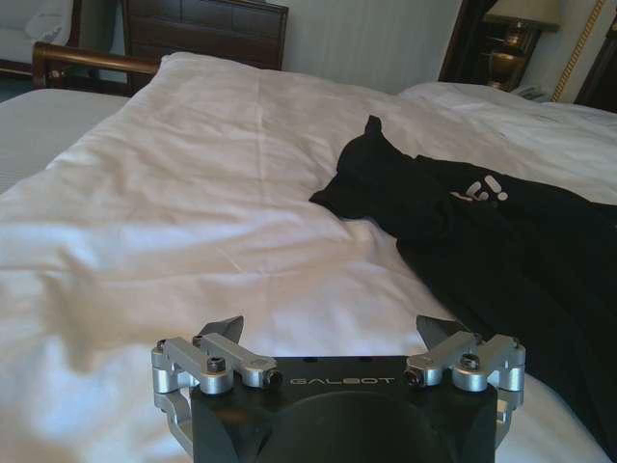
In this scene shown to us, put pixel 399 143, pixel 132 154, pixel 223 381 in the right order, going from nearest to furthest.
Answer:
1. pixel 223 381
2. pixel 132 154
3. pixel 399 143

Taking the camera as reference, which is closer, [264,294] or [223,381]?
[223,381]

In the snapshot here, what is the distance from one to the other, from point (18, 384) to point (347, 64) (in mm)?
3711

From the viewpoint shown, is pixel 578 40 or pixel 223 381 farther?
pixel 578 40

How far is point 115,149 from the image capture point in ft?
1.843

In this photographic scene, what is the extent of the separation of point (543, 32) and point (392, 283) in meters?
2.851

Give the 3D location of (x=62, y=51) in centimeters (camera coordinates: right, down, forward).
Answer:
(-97.1, -71.7, 146.5)

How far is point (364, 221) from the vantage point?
0.478 m

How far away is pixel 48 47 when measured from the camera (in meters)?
1.464

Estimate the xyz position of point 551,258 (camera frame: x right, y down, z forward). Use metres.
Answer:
(0.294, 0.029, 0.460)

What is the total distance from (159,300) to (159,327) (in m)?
0.033

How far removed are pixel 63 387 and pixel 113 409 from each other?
38 mm

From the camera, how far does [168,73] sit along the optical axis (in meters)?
1.198

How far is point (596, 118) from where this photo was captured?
1.605 metres

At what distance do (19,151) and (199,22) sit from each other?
7.504ft

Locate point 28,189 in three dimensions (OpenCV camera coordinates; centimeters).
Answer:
(-31.4, -5.1, 41.8)

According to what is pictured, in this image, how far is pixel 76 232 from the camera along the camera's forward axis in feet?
1.211

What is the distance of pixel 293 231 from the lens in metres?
0.429

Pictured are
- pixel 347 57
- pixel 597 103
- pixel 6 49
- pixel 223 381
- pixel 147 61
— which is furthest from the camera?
pixel 347 57

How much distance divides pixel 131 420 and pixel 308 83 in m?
1.301

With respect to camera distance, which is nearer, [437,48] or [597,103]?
[597,103]

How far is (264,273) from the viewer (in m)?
0.366

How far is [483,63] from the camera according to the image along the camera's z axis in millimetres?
3392
